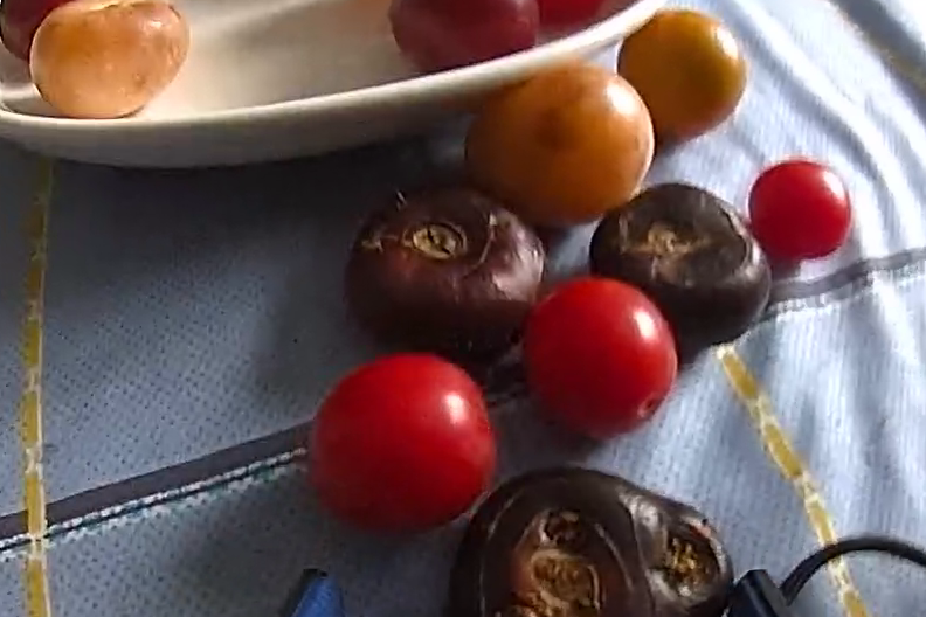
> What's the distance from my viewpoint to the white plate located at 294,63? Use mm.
184 mm.
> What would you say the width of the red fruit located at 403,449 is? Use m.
0.031 m.
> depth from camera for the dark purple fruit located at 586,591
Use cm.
10.9 cm.
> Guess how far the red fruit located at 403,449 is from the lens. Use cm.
11.5 cm.
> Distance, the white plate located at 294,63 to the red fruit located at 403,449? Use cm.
13.5 cm.
